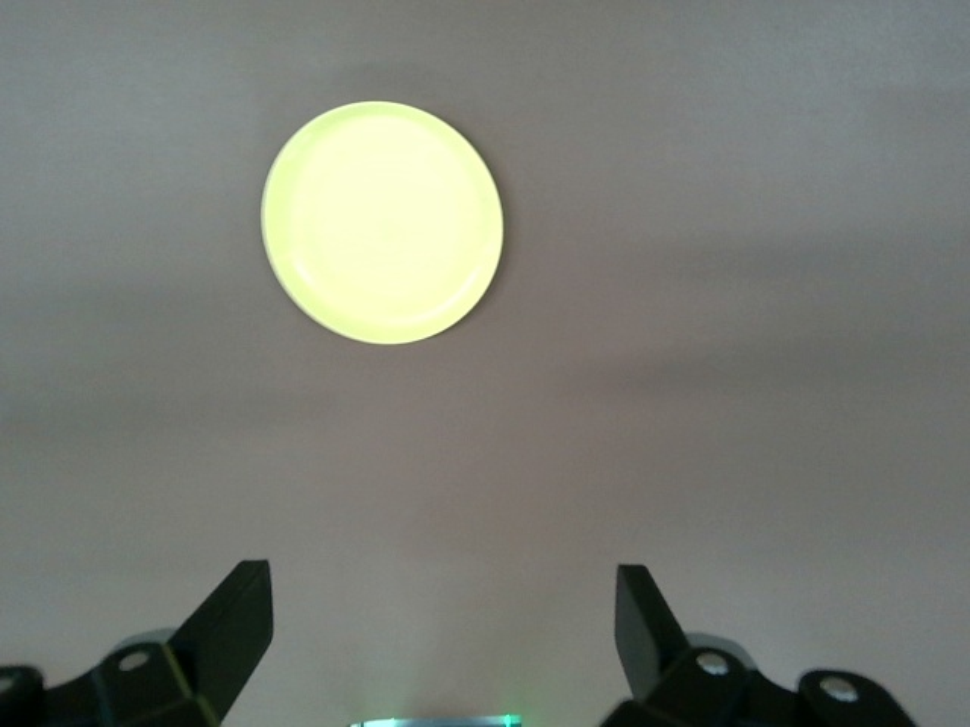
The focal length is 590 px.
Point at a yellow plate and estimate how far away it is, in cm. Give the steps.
Location: (382, 205)
Endpoints: (382, 102), (382, 343)
Size in pixels = 343 - 102 = 241 px
Real size: about 18.6 cm
Distance = focal length * real size / size in pixels = 590 * 18.6 / 241 = 45.5 cm
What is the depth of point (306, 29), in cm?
42.3
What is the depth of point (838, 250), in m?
0.48
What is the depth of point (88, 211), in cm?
46.5
